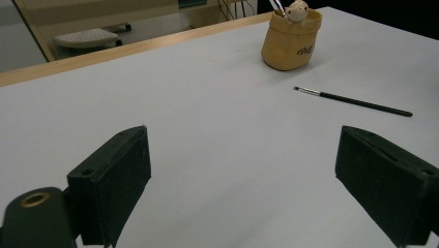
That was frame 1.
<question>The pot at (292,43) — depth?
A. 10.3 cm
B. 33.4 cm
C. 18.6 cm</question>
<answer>B</answer>
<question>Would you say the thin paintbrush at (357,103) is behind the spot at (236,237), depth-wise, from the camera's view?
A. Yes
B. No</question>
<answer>A</answer>
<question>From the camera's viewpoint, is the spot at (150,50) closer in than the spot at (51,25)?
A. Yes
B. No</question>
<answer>A</answer>
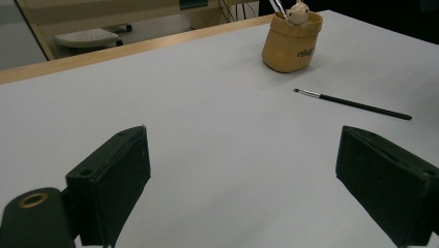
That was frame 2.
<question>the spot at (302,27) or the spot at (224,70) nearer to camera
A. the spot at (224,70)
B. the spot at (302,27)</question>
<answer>B</answer>
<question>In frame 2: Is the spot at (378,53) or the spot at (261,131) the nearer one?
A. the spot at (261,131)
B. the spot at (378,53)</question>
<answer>A</answer>
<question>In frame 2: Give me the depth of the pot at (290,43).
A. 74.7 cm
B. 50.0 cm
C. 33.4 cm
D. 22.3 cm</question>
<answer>C</answer>
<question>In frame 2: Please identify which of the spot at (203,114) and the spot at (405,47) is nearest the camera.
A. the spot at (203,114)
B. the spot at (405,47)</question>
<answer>A</answer>
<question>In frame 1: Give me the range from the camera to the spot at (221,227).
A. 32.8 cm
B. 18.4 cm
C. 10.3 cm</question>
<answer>B</answer>
